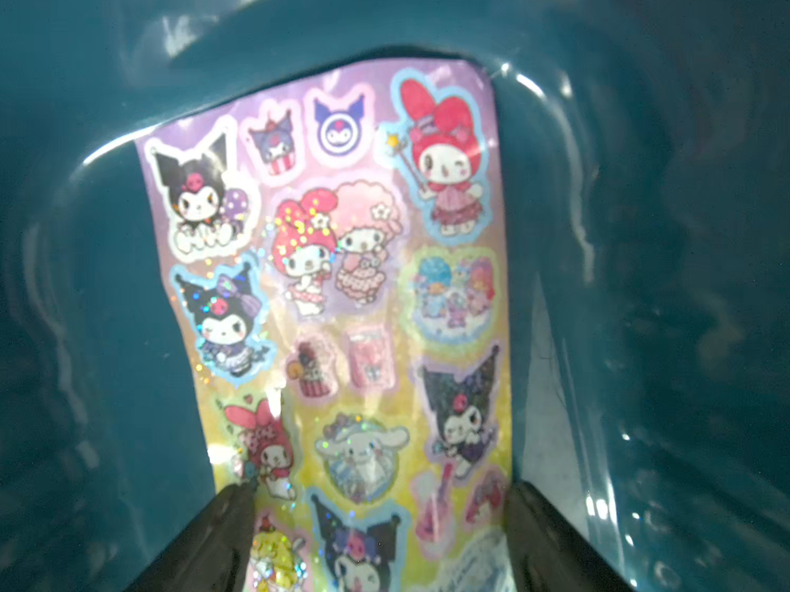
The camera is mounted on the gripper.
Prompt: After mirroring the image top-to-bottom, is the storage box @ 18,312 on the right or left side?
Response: left

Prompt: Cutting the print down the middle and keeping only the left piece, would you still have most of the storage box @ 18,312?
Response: yes

